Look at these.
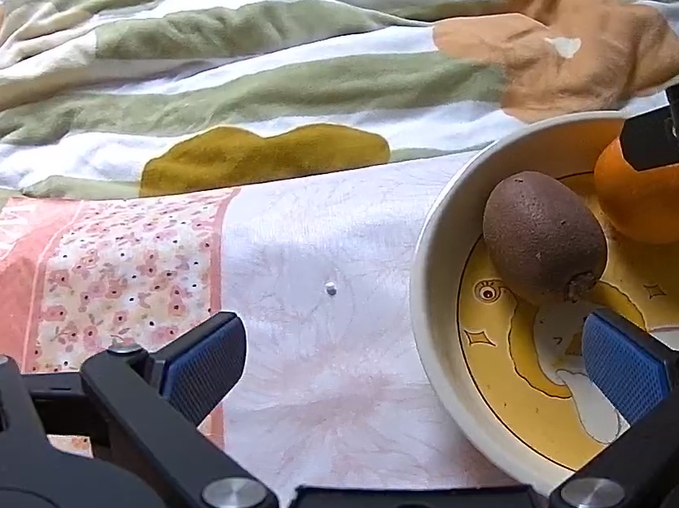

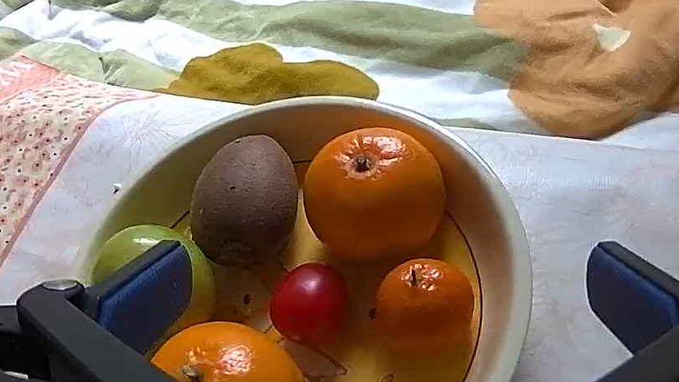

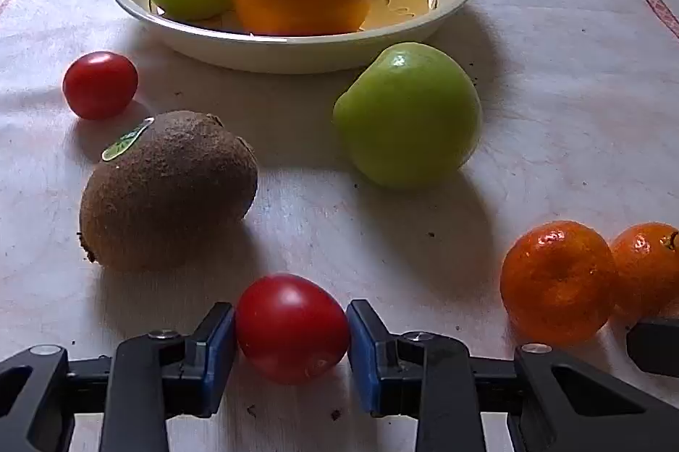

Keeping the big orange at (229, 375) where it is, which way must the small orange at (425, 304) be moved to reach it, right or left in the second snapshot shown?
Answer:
Left.
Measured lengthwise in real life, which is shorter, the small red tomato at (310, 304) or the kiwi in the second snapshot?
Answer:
The small red tomato.
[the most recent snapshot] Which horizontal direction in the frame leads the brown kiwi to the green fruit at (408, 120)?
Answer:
Right.
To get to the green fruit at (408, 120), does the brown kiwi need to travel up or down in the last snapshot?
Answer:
Up.
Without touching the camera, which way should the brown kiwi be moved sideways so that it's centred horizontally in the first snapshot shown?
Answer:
Left.
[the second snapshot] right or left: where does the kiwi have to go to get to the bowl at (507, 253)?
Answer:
Right.
